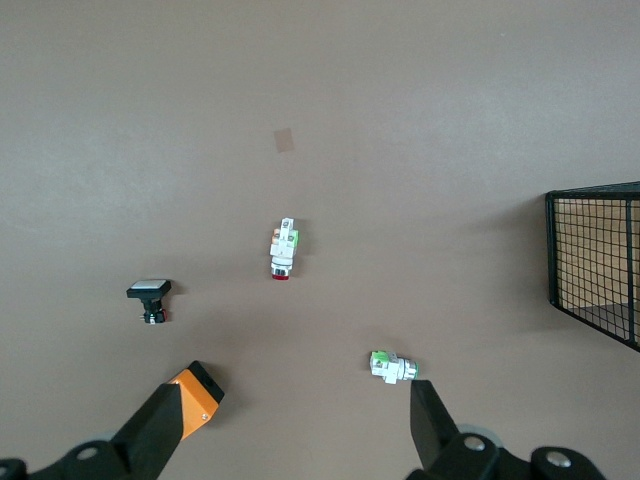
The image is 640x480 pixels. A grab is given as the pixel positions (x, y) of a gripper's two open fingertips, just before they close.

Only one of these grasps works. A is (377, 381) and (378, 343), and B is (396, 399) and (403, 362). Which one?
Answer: A

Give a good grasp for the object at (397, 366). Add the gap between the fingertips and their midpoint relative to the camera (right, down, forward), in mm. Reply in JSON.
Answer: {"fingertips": [[361, 352], [422, 370]], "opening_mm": 90, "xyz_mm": [98, 166, 547]}

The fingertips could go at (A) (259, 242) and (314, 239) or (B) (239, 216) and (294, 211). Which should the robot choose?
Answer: A

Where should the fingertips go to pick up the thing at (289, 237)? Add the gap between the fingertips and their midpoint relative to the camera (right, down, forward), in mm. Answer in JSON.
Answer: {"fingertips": [[267, 247], [304, 249]], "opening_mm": 51, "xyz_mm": [-51, 6, 533]}

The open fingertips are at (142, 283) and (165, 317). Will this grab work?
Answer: No

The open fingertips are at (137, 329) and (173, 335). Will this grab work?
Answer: No

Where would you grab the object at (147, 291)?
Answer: [[137, 274], [170, 325]]

